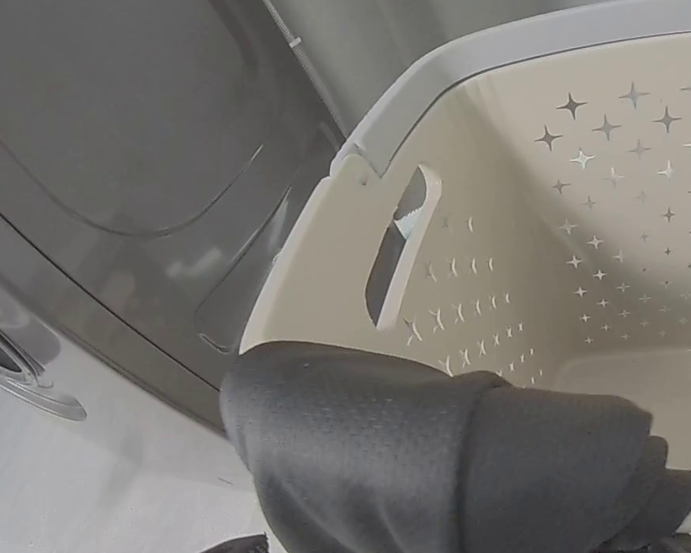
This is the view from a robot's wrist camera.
Prompt: Using depth, how far is the spot at pixel (x=618, y=90) from the spot at pixel (x=450, y=276)? Answer in cm.
Response: 15.9

Prompt: Where along the depth axis is the spot at pixel (x=126, y=165), counting from the camera? Answer in cm.
Response: 28.7

Prompt: Which sits in front relative to the camera, the spot at pixel (x=198, y=274) or the spot at pixel (x=448, y=185)?
Response: spot at pixel (x=448, y=185)

Prompt: Give the depth of the spot at pixel (x=304, y=76) relative to the camera. Answer in cm.
Response: 48.4

Prompt: distance camera the spot at pixel (x=450, y=276)
Answer in cm.
Response: 24.4

Prompt: From the camera, how far is the spot at pixel (x=367, y=75)? Answer in cm.
Response: 61.5

Prompt: Between the spot at pixel (x=126, y=165) and the spot at pixel (x=198, y=274), what's the distance? Answer in cm.
Response: 9.6

Prompt: Estimate depth: the spot at pixel (x=618, y=90). Answer in cm.
Response: 20.6

